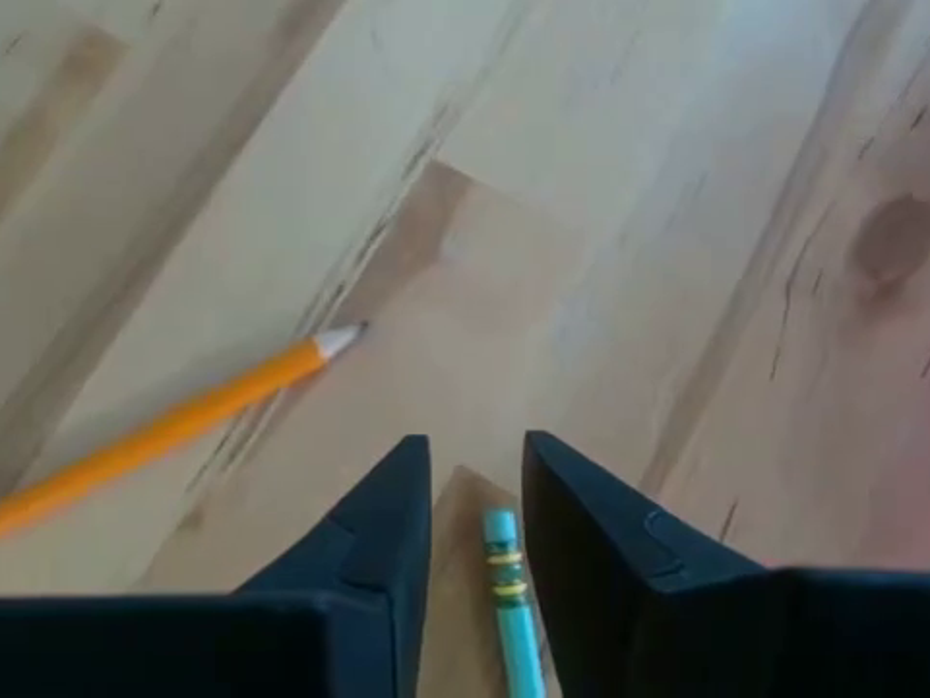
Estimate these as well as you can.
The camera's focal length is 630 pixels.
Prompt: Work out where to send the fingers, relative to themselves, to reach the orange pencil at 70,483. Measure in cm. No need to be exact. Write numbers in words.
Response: Left: nine centimetres; down: two centimetres; forward: three centimetres

